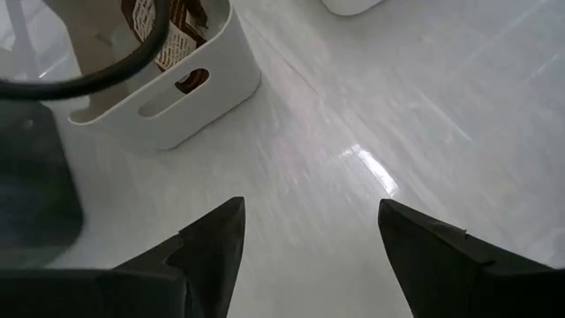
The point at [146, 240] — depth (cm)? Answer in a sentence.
It's roughly 24.5 centimetres from the lens.
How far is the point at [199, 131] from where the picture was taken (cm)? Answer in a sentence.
The point at [199, 131] sits about 26.4 centimetres away.
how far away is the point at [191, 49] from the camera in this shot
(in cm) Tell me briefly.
Somewhere near 22.0 centimetres.
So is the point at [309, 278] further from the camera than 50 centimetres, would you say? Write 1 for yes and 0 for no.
0
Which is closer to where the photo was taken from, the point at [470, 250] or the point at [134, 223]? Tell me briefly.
The point at [470, 250], I think.
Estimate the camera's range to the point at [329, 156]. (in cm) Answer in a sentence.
The depth is 22.6 centimetres.
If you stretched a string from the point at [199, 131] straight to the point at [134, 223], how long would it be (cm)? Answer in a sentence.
The distance is about 9.9 centimetres.
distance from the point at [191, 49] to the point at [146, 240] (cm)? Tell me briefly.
Approximately 16.4 centimetres.
